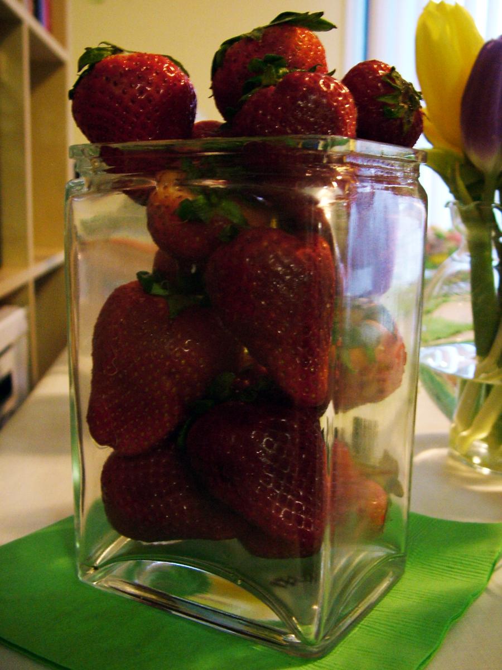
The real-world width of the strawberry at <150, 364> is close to 4.0cm.
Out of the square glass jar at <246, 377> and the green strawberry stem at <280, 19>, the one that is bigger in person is the square glass jar.
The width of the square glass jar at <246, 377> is 10.9cm.
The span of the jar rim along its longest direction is 10.7cm.
